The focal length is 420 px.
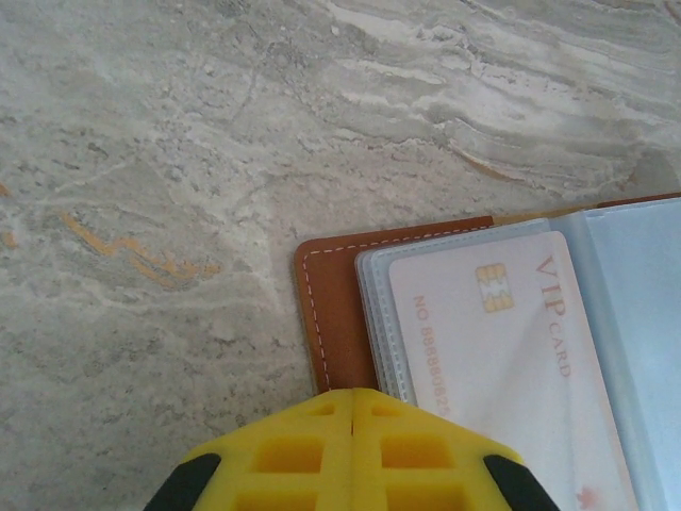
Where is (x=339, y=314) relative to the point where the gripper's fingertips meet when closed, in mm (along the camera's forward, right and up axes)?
(7, -3, 21)

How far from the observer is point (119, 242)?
8.8 centimetres

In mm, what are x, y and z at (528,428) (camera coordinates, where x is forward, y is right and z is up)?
(99, 44, -41)

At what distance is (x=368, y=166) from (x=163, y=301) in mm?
61

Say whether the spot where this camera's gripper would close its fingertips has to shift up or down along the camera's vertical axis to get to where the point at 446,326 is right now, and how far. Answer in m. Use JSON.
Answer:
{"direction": "up", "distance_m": 0.019}

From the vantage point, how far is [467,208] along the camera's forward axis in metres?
0.121

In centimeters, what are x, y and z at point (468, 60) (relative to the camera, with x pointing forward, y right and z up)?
(13.0, 3.9, 6.2)

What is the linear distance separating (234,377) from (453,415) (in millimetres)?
49

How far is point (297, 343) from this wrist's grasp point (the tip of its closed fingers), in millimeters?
20

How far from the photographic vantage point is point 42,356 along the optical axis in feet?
0.262

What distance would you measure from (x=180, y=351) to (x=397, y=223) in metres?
0.062

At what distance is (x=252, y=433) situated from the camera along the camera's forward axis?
7.0 centimetres

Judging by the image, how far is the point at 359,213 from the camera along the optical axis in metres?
0.108

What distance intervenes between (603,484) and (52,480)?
123mm

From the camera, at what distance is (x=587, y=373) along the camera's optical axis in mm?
107

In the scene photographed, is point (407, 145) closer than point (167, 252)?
No

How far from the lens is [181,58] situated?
0.099 m

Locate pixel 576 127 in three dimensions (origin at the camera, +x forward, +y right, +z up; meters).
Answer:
(0.142, 0.079, 0.044)

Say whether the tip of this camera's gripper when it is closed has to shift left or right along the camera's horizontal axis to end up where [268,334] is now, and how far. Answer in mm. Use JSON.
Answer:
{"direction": "left", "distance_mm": 19}

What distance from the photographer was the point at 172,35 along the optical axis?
0.099m

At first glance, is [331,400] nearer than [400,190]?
Yes

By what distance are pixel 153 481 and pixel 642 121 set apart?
0.629 feet

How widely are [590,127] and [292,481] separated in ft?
0.487

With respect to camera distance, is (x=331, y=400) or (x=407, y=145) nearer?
(x=331, y=400)

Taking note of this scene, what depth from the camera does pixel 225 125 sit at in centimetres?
10.0
